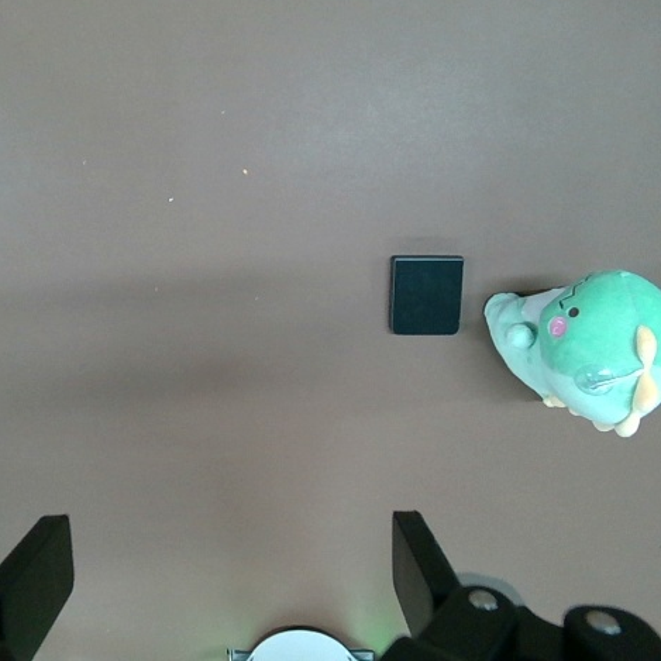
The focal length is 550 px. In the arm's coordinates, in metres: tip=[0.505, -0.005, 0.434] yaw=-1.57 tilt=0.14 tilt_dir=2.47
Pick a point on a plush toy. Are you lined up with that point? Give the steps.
Plush toy: pixel (598, 344)
Spot straight below the gripper: (288, 290)
Gap right in the picture ≈ 0.243 m
Gap up in the picture ≈ -0.015 m
Picture right, in the arm's axes = (cos(yaw), sin(yaw)) = (cos(-1.57), sin(-1.57)) = (0.001, -1.000)
Picture up, in the arm's axes = (-sin(yaw), cos(yaw)) = (1.000, 0.001)
Move = gap right · picture right + gap up · picture up = 0.243 · (0.001, -1.000) + (-0.015) · (1.000, 0.001) = (-0.015, -0.243) m
Target = tip + move = (0.505, -0.005) + (-0.015, -0.243) = (0.490, -0.248) m
Distance to move = √((-0.015)² + (-0.243)²) = 0.243 m
Lined up (within 0.02 m)? 0.243 ≥ 0.02, so no
